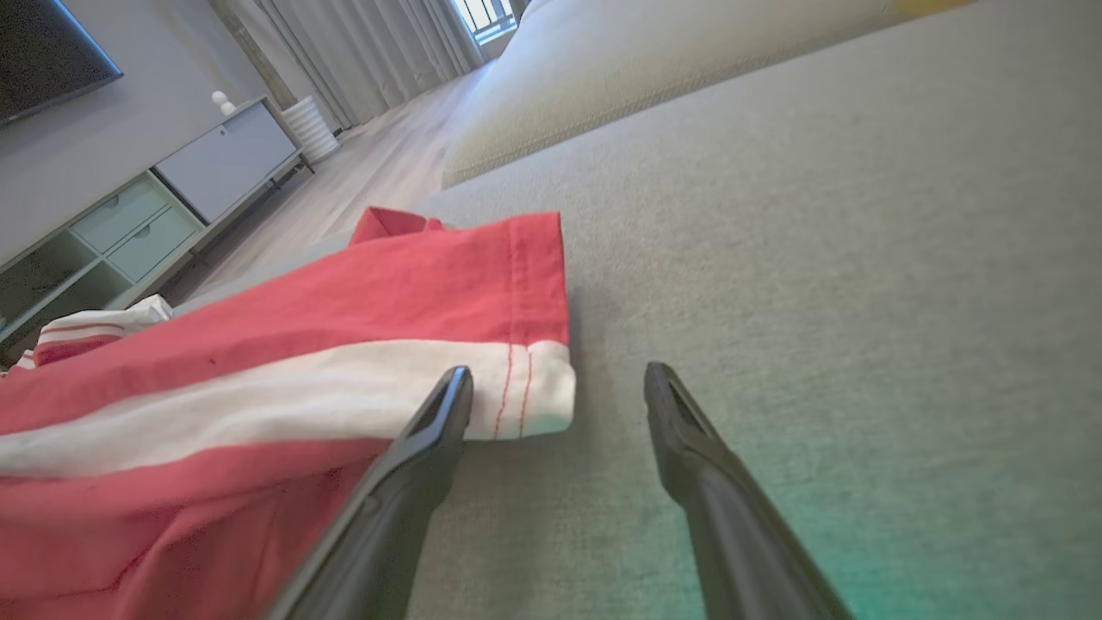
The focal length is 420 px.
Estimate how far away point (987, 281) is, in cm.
11.1
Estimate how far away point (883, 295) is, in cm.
12.0
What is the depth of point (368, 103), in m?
3.421
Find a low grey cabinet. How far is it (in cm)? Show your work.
Pixel: (130, 216)
Edges: (108, 195), (165, 279)
Apparent span = sqrt((165 - 108)^2 + (279 - 195)^2) = 102 px
Actual span: about 38.7 cm
Distance = focal length * actual span / apparent span = 420 * 38.7 / 102 = 159.4 cm
